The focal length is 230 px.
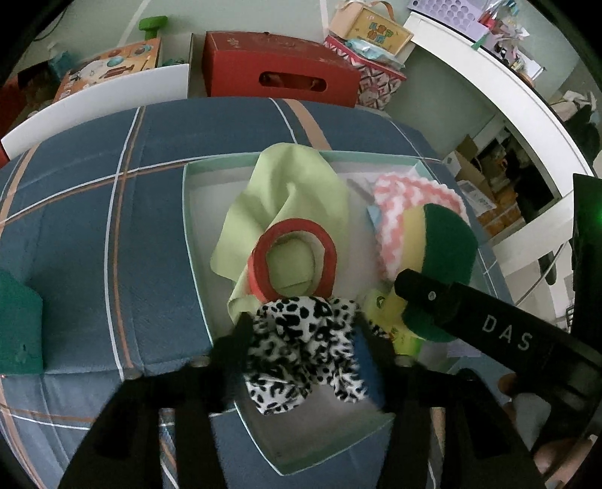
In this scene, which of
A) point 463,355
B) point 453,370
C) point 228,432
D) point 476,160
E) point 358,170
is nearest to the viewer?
point 228,432

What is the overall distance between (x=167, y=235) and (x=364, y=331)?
0.15 metres

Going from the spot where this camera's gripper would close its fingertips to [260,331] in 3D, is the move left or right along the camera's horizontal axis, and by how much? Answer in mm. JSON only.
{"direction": "left", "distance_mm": 19}

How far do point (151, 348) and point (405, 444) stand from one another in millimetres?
151

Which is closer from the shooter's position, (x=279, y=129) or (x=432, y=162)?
(x=279, y=129)

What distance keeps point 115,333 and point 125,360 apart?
0.02m

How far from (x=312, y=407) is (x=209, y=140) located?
0.866 feet

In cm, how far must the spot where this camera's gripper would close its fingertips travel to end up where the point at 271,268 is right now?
3.4

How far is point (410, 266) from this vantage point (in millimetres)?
140

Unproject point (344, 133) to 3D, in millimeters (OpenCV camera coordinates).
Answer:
(63, -177, 289)

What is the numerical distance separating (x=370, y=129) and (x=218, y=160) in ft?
0.90

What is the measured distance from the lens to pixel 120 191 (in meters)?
0.16

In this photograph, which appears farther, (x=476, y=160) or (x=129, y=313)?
(x=476, y=160)

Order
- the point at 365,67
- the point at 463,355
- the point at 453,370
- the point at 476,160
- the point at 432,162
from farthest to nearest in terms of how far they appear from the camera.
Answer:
the point at 476,160
the point at 365,67
the point at 432,162
the point at 453,370
the point at 463,355

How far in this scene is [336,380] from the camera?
0.12m

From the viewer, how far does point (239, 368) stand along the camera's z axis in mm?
84

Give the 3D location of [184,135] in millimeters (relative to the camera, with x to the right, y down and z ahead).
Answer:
(-126, -135, 205)

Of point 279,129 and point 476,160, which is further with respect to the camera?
point 476,160

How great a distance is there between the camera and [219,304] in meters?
0.15

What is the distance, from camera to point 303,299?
0.12m

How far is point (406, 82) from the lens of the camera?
67.3 centimetres

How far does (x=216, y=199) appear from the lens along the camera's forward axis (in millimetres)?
181

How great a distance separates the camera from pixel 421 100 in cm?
78.0

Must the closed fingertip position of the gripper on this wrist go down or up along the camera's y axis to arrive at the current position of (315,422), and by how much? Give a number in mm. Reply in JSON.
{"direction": "down", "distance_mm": 81}

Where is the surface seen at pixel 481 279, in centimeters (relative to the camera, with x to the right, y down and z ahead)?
(22.6, 2.6, 22.3)

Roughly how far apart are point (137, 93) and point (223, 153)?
221 mm

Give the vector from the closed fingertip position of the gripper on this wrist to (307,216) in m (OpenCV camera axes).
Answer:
(0.006, -0.065, 0.032)
